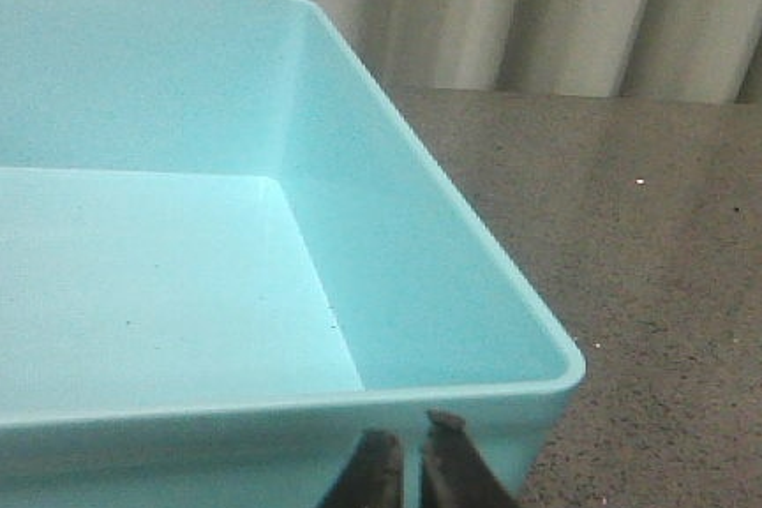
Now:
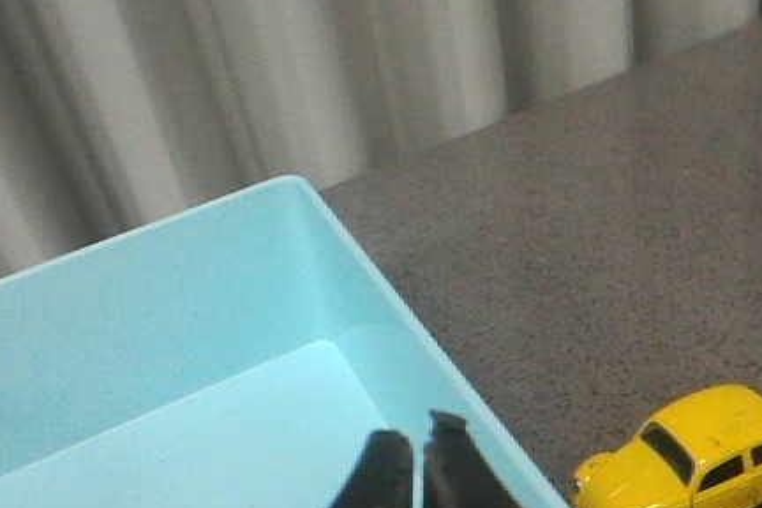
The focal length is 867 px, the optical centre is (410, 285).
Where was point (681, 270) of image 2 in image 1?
[612, 243]
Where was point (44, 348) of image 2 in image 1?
[5, 57]
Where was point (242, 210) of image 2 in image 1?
[247, 9]
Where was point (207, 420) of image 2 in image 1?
[134, 195]
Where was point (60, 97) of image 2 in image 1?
out of view
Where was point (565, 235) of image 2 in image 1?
[518, 186]
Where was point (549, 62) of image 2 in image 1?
[547, 59]
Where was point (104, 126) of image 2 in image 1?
out of view
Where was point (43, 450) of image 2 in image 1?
out of view
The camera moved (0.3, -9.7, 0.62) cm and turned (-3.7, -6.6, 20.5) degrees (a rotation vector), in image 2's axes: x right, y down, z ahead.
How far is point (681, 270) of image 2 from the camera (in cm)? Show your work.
Same point in image 1: (612, 243)
Lens distortion: small
Without the rotation = (612, 243) rotated by (3.7, 6.6, -20.5) degrees = (681, 96)
Shift in y = 96 - 270 = -174 px
Pixels from centre = 96 - 285 = -189 px
Depth = (focal length · move down - pixels from centre · move ahead) / shift = (867 · (-9.7) - (-189) · 0.62) / (-174) = (-8409.9 - (-117.18)) / (-174) = -8292.72 / (-174) = 47.7 cm
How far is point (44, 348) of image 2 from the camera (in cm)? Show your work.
Same point in image 1: (5, 57)
Lens distortion: small
Without the rotation = (5, 57) rotated by (3.7, 6.6, -20.5) degrees = (54, 145)
Shift in y = 145 - 348 = -203 px
Pixels from centre = 145 - 285 = -140 px
Depth = (focal length · move down - pixels from centre · move ahead) / shift = (867 · (-9.7) - (-140) · 0.62) / (-203) = (-8409.9 - (-86.8)) / (-203) = -8323.1 / (-203) = 41.0 cm
